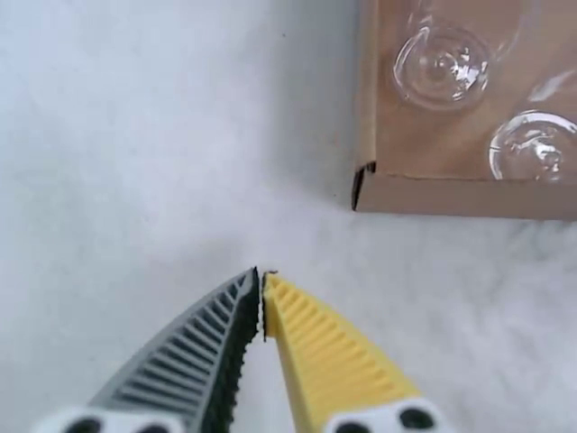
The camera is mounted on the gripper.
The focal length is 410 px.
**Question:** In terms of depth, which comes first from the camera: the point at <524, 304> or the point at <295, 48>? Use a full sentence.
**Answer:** Measured from the camera, the closer of the point at <524, 304> and the point at <295, 48> is the point at <524, 304>.

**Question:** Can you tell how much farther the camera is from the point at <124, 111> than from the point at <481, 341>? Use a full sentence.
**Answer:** How much farther the point at <124, 111> is than the point at <481, 341> from the camera: 3.9 centimeters.

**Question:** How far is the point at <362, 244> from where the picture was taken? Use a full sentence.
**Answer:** From where the picture was taken, the point at <362, 244> is about 15.6 centimeters away.

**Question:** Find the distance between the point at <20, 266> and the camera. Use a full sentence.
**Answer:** From where the picture was taken, the point at <20, 266> is about 17.6 centimeters away.

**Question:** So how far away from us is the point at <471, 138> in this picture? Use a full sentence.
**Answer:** The camera sees the point at <471, 138> at a depth of 15.7 centimeters.

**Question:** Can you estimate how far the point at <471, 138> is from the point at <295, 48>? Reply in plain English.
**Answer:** Straight-line distance, the point at <295, 48> to the point at <471, 138>: 8.3 centimeters.

